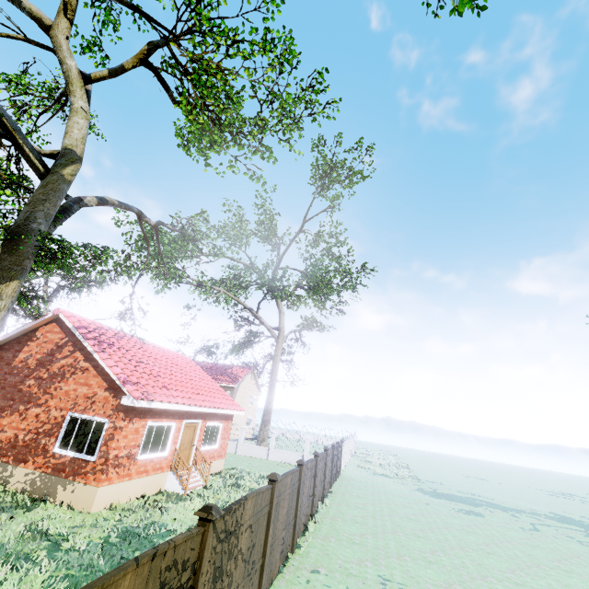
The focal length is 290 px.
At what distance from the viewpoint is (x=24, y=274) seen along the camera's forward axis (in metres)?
8.01

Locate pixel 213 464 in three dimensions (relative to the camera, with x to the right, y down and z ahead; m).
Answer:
(-4.85, 10.22, 17.73)

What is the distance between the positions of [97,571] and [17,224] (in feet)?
28.7

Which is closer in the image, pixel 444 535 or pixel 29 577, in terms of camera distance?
pixel 29 577

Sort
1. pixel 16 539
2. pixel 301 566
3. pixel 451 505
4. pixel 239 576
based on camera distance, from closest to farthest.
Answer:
pixel 239 576 → pixel 16 539 → pixel 301 566 → pixel 451 505

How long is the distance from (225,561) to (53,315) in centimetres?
1355

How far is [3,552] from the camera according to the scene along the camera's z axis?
276 inches

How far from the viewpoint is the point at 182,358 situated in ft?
69.7

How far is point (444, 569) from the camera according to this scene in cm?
966

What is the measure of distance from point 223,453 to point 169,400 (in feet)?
27.6

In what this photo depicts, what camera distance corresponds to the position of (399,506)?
16656 mm

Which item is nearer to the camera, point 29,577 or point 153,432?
point 29,577

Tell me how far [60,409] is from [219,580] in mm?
10755

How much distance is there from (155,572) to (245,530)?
2.88 meters

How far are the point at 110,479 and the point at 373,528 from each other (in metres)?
10.6

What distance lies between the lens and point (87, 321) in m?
14.4

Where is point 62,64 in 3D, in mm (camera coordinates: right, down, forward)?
(-7761, -7669, 9836)

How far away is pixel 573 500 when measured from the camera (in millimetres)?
29984

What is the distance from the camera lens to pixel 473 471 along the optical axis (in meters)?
43.2

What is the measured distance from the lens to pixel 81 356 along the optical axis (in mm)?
12555

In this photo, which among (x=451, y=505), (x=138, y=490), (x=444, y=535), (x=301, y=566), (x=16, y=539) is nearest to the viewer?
(x=16, y=539)

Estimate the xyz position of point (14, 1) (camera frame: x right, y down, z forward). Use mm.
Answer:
(-10489, -10972, 11023)

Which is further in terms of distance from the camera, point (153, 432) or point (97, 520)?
point (153, 432)
